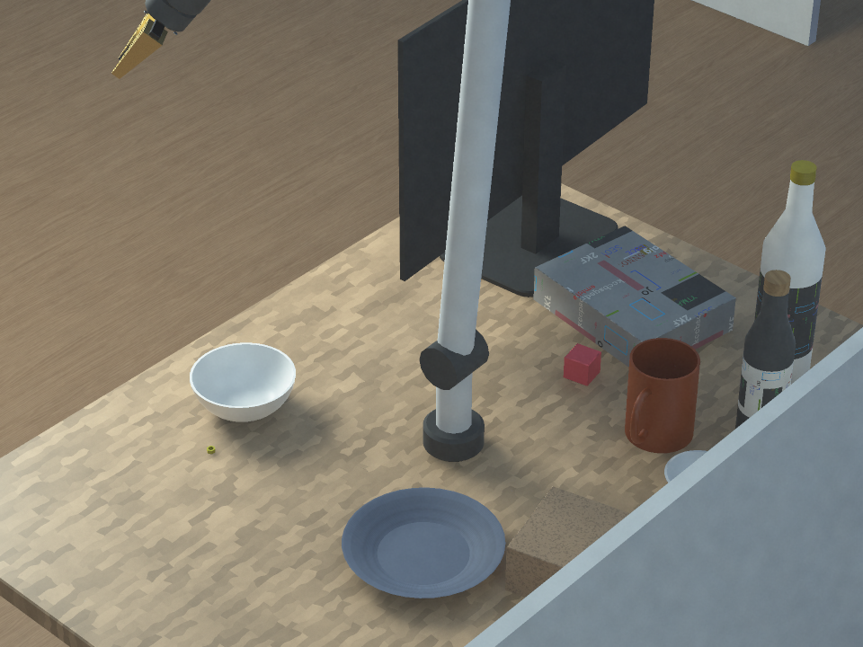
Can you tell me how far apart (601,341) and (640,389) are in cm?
21.5

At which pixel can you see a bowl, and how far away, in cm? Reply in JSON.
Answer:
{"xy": [243, 381], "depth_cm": 272.0}

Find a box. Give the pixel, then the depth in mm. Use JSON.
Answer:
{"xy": [632, 295], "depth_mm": 2792}

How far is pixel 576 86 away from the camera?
114.84 inches

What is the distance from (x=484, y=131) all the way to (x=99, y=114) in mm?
2764

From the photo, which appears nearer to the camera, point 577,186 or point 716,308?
point 716,308

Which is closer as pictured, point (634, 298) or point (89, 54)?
point (634, 298)

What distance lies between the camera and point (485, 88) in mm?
2288

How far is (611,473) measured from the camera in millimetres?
2591

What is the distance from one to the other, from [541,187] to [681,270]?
0.22m

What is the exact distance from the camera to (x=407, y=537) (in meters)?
2.49

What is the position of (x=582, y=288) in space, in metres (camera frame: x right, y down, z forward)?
(0.195, -0.046, 2.805)

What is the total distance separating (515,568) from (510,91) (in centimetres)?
68.6

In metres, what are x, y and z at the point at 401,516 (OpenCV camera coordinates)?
(-0.035, 0.224, 2.515)

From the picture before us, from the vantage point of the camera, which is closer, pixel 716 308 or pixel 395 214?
pixel 716 308

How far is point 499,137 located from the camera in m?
2.80

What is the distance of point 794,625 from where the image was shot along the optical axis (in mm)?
2414

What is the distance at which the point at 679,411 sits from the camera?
2586 millimetres

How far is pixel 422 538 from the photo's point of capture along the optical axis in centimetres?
249.1
